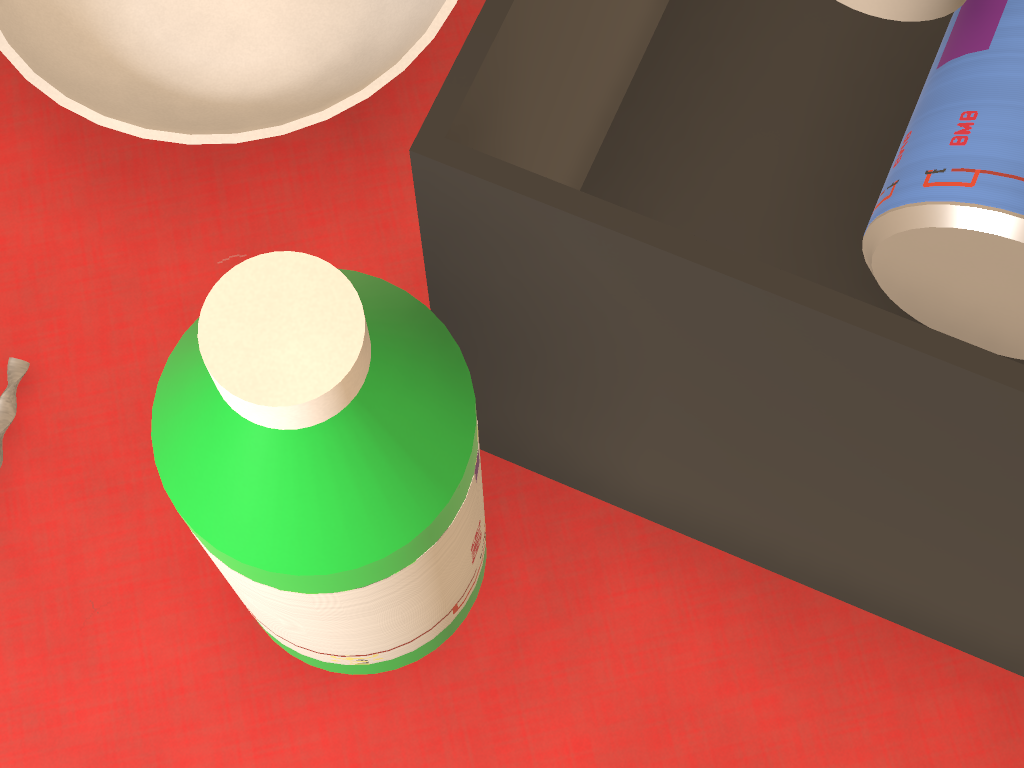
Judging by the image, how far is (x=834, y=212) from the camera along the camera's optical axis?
1.597 feet

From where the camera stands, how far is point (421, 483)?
1.100ft

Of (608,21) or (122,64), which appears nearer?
(608,21)

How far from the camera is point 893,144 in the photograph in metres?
0.49

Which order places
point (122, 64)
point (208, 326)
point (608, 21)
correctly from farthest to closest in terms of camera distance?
point (122, 64) > point (608, 21) > point (208, 326)

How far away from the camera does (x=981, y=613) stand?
0.41m

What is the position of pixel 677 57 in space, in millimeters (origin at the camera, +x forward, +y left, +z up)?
(504, -50, 98)

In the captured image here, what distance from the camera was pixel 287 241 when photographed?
488mm

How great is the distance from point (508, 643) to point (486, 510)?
3.7 cm

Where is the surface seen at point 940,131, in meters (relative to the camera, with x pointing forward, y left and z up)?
(0.429, -0.109, 0.064)

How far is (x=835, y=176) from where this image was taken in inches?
19.31

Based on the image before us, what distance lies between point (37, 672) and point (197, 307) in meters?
0.11

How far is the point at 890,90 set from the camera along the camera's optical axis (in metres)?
0.50

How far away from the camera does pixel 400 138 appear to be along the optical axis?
0.50 metres

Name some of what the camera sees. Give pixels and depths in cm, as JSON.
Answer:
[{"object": "bottle", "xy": [327, 460], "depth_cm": 32.0}]

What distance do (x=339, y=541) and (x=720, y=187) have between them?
0.20m

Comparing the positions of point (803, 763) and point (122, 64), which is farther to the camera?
point (122, 64)

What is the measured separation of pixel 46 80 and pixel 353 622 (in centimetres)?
18.8
